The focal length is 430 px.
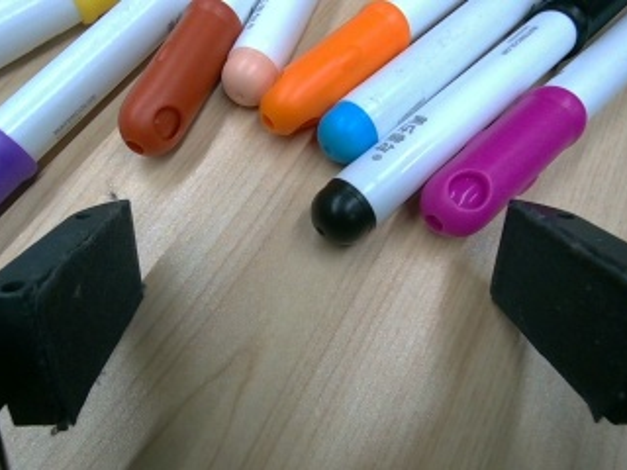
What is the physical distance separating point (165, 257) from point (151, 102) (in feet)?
0.123

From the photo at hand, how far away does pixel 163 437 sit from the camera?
3.33 inches

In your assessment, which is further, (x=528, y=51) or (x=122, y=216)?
(x=528, y=51)

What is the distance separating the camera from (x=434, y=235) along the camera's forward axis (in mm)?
107

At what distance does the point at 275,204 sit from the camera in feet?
0.354

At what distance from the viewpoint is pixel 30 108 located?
3.87 inches

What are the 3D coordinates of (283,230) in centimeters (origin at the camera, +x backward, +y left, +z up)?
(-10.5, 0.8, 0.1)

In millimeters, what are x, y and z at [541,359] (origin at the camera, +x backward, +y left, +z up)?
(-97, -50, -27)

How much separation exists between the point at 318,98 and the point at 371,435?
0.078m

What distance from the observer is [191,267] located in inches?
3.92

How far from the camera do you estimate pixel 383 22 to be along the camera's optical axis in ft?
0.376

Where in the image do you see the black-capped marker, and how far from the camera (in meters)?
(345,210), 0.093 meters

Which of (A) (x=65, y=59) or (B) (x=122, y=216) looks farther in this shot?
(A) (x=65, y=59)

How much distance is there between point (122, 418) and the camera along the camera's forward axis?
85mm

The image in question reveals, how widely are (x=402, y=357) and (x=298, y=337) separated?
0.023 metres

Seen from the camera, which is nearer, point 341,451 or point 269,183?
point 341,451

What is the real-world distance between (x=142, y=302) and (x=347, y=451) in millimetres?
55

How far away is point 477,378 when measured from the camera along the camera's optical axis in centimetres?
9.4
